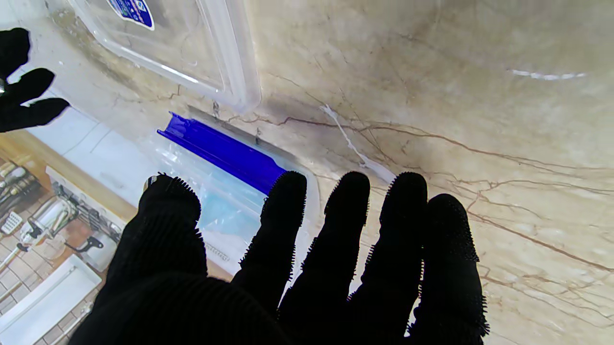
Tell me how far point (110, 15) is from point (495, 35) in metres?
0.303

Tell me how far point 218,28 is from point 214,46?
0.017m

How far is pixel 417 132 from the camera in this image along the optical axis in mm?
146

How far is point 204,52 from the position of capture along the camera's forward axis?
20.2 cm

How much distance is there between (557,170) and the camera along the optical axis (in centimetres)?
11.7

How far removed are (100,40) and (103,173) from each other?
1.630 feet

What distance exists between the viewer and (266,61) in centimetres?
17.1

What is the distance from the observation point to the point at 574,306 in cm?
18.4

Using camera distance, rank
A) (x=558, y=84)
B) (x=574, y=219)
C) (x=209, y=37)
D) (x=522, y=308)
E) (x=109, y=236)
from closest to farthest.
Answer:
1. (x=558, y=84)
2. (x=574, y=219)
3. (x=209, y=37)
4. (x=522, y=308)
5. (x=109, y=236)

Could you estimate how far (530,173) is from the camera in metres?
0.126

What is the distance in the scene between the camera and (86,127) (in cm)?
73.6

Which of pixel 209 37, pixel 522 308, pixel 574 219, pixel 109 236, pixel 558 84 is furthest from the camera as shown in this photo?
pixel 109 236

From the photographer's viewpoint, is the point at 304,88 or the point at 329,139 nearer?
the point at 304,88

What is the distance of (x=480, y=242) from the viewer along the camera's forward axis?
7.41 inches

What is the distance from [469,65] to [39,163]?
3.068 feet

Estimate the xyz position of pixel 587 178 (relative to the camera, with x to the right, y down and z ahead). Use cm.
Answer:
(12.5, -0.1, 11.2)

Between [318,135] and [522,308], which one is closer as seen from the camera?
[318,135]

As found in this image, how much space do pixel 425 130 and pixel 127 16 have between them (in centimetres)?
25.4

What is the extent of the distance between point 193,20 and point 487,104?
187mm

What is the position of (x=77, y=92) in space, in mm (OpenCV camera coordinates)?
(-532, -213, 619)

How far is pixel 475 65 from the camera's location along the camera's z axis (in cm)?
10.4

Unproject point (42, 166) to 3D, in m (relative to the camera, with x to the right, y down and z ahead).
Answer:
(-0.666, -0.040, 0.667)

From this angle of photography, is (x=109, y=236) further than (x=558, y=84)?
Yes
